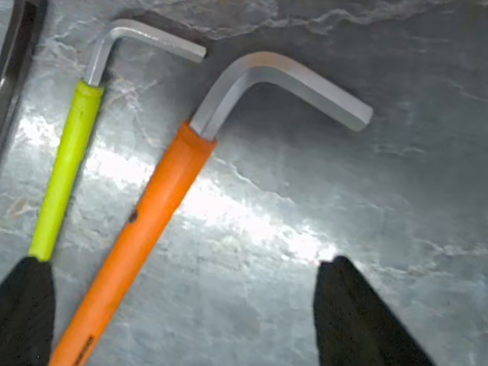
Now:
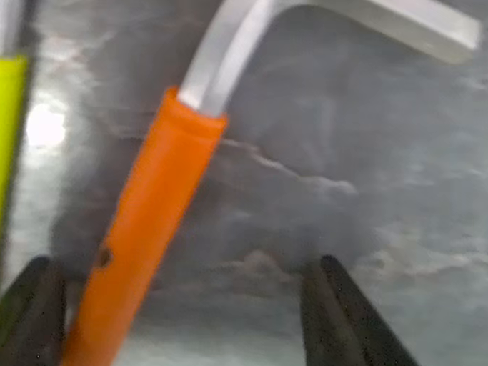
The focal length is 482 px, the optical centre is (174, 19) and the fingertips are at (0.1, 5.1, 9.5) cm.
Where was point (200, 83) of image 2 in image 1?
[202, 120]
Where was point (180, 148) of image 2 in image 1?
[186, 158]
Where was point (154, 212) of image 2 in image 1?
[166, 195]
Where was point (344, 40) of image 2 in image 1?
[294, 107]
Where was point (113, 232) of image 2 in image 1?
[140, 203]
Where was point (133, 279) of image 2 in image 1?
[147, 237]
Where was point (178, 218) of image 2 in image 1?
[180, 203]
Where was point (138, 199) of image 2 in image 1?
[158, 185]
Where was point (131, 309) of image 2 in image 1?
[143, 258]
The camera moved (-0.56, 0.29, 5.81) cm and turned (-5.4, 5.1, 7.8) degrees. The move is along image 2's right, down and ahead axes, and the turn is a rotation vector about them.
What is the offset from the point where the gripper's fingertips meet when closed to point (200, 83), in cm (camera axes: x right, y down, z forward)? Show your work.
Match in image 1: (202, 120)
Lens distortion: small
With the camera's turn undone = (202, 120) rotated by (5.4, -5.1, -7.8) degrees = (169, 72)
Parallax in x = 169 − 200 = -31 px
Pixels from centre = 169 − 174 = -5 px
Depth = (focal length × move right − pixels from centre × move ahead) / parallax = (482 × (-0.56) − (-5) × 5.81) / (-31) = (-269.92 − (-29.05)) / (-31) = -240.87 / (-31) = 7.8 cm
Right of the camera = (x − centre x) × depth / focal length = (200 − 174) × 7.8 / 482 = 0.4 cm
Down from the camera = (y − centre y) × depth / focal length = (83 − 19) × 7.8 / 482 = 1.0 cm
From the fingertips = (right, down, depth) − fingertips = (0.4, 1.0, 7.8) − (0.1, 5.1, 9.5) = (0.3, -4.1, -1.7) cm
Between the fingers? no
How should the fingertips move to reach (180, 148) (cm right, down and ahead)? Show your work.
Match in image 1: (186, 158)
Lens distortion: small, but non-square pixels can throw off triangulation
Depth by eye ≈ 8.1 cm
Right of the camera ≈ 0.1 cm
Down from the camera ≈ 2.0 cm
From the fingertips = (right, down, depth) − fingertips = (0.1, 2.0, 8.1) − (0.1, 5.1, 9.5) = (0.0, -3.1, -1.4) cm
Between the fingers? no
